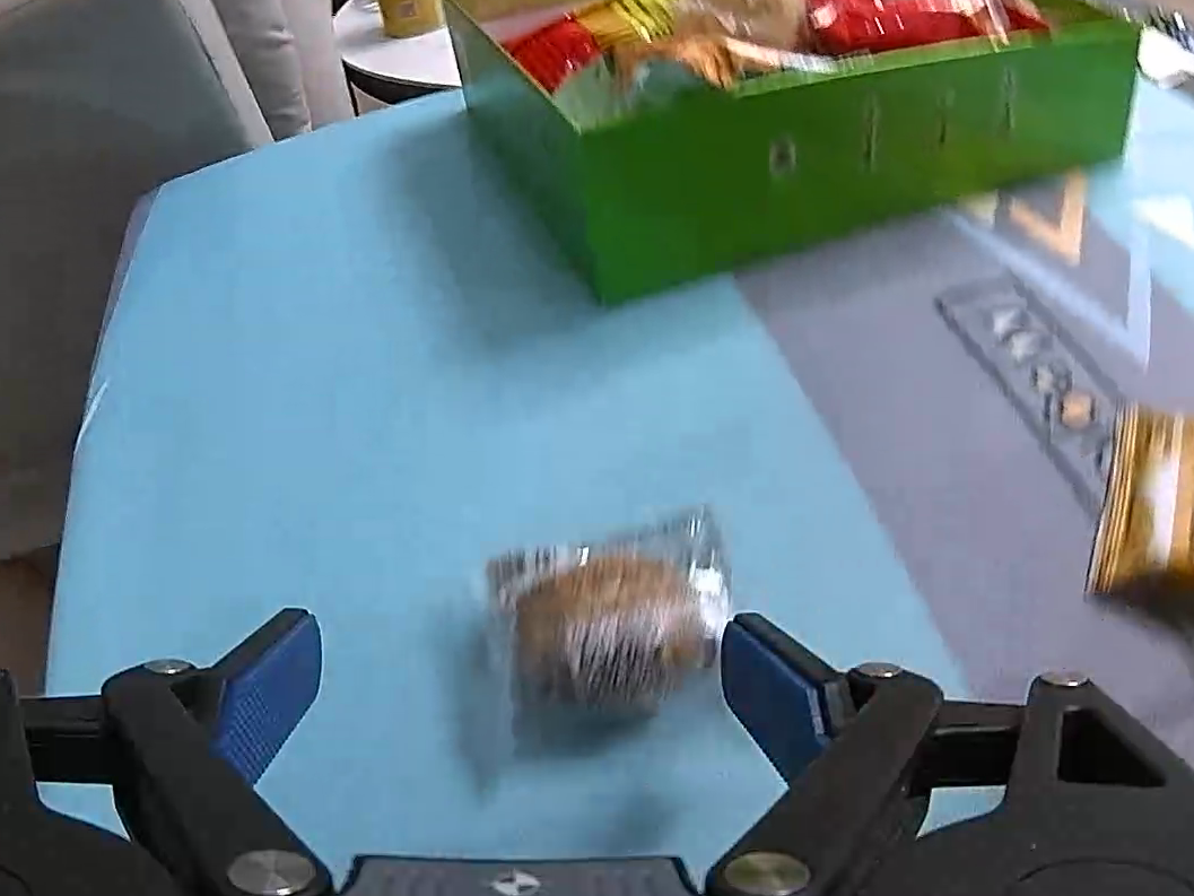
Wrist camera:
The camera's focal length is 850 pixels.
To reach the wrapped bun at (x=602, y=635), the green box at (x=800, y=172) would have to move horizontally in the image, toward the left.
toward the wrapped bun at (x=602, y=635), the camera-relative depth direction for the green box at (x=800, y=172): closer
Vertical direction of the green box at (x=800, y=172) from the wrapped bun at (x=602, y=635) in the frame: up
